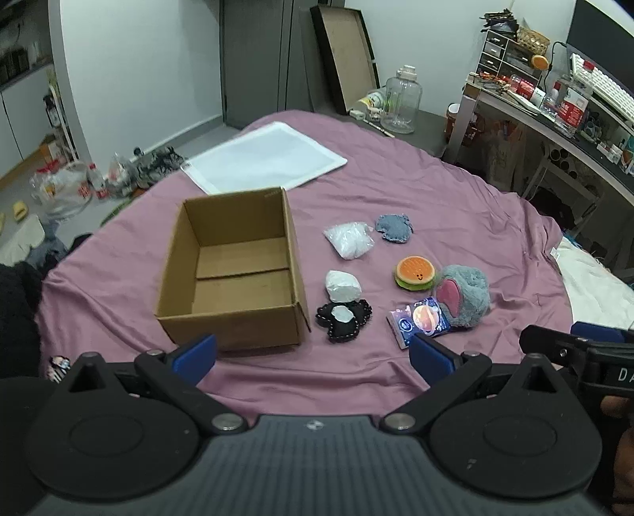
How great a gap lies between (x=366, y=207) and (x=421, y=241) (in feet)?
0.40

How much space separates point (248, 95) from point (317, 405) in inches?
67.86

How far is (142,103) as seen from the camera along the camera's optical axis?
1.17 metres

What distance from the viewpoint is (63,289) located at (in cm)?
36.4

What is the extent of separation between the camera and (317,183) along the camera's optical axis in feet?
1.92

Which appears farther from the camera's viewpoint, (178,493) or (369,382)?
(369,382)

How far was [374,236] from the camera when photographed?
1.603 feet

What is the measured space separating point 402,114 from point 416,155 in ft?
0.81

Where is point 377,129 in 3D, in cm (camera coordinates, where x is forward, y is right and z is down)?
(85.2, 20.3, -42.6)

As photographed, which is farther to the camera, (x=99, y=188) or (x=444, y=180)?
(x=99, y=188)

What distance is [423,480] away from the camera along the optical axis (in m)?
0.04

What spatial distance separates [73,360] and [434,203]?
0.71m

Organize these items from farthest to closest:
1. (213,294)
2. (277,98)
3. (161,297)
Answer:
(277,98), (213,294), (161,297)

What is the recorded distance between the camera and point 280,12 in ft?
3.45

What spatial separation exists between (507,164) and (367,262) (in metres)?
0.81

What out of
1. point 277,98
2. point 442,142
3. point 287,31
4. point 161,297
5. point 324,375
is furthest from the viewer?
point 277,98

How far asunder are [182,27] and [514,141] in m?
1.65

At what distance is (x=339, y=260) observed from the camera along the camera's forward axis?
45.0 cm

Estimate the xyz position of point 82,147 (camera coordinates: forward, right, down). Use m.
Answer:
(1.053, -1.163, -0.586)

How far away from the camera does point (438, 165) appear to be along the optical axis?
2.154ft

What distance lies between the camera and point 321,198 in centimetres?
54.5

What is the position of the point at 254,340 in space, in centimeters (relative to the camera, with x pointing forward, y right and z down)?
(32.1, -6.7, 8.6)

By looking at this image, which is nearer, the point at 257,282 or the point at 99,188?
the point at 257,282
